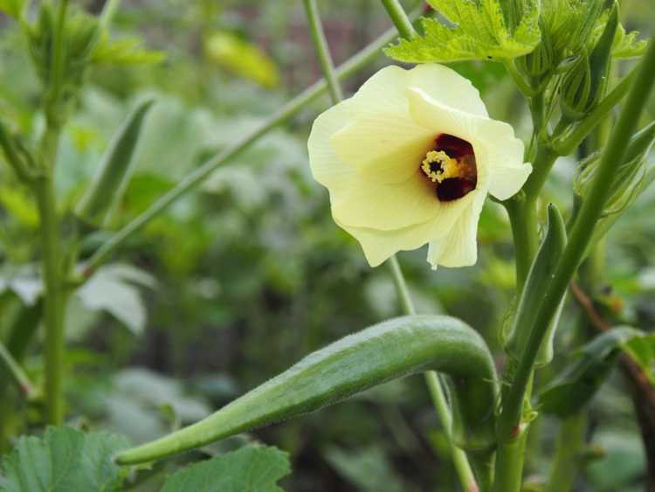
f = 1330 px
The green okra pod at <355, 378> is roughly 19 millimeters across.
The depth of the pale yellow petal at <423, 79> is 436 millimeters.
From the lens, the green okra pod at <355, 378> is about 442 millimeters away.
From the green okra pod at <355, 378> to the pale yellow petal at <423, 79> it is 101 millimeters.
